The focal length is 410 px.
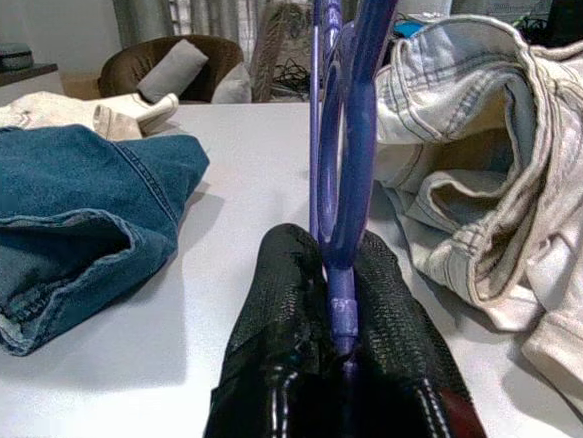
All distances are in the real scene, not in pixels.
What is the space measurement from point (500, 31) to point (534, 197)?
0.09 metres

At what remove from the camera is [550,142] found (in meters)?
0.20

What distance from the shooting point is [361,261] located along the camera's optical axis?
77 mm

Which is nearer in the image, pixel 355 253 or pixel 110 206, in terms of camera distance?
pixel 355 253

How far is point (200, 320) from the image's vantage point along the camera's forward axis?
25.0cm

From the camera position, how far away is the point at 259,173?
44.8 centimetres

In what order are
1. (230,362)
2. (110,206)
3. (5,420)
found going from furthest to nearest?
(110,206) > (5,420) > (230,362)

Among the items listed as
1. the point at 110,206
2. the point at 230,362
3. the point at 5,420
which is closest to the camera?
the point at 230,362

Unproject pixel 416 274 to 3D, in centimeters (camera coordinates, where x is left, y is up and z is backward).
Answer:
(-8.7, -3.9, -28.1)

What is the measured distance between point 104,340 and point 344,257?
21.4 centimetres

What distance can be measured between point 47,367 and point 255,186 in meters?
0.25

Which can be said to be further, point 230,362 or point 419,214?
point 419,214

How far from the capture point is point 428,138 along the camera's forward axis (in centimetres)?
25.6

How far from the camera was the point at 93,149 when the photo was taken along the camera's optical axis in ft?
0.99

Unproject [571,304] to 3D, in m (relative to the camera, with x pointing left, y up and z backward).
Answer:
(-0.138, -0.042, -0.199)

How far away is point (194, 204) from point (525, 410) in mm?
300

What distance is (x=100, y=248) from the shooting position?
25.5cm

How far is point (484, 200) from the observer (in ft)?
0.79

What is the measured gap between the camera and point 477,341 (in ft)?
0.74

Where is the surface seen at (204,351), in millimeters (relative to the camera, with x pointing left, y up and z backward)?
(49, -75, -230)

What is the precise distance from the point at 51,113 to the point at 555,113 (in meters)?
0.54

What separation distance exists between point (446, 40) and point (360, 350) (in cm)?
23.7

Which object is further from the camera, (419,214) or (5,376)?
(419,214)
